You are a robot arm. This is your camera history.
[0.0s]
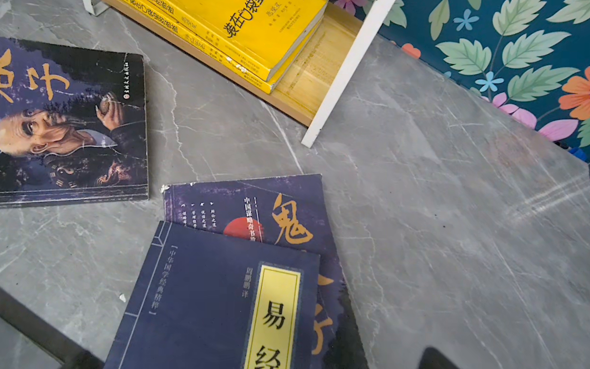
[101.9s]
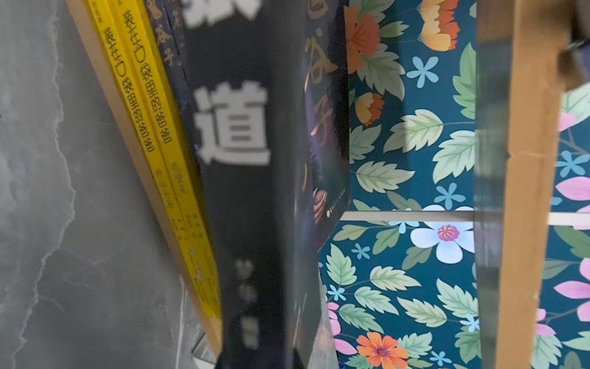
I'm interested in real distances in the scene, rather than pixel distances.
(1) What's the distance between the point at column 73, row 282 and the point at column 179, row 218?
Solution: Approximately 68 millimeters
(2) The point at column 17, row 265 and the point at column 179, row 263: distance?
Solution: Approximately 86 millimeters
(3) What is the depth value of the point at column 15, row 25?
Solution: Approximately 141 millimeters
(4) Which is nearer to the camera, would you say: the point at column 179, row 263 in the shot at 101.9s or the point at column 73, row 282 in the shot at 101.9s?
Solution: The point at column 73, row 282 in the shot at 101.9s
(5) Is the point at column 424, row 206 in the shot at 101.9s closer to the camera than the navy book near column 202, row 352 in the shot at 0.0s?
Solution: Nope
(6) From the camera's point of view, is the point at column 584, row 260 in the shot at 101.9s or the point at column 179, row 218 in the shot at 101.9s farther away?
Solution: The point at column 584, row 260 in the shot at 101.9s
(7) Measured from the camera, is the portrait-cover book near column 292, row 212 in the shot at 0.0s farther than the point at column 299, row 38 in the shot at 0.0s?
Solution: Nope
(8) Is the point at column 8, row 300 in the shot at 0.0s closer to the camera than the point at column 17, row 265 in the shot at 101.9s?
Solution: Nope
